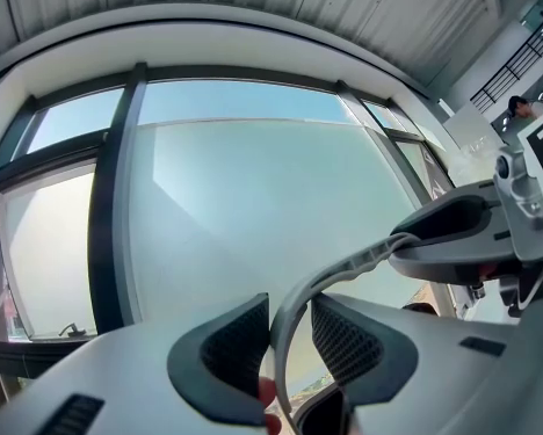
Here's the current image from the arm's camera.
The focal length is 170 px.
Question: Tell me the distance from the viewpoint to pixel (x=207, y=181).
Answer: 70 centimeters

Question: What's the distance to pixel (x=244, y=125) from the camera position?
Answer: 87 centimeters

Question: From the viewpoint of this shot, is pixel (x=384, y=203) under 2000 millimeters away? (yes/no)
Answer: yes

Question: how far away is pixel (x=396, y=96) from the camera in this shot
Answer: 155 centimeters

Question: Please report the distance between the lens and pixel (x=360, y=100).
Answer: 121 centimeters

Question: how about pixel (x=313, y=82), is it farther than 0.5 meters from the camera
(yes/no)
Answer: yes

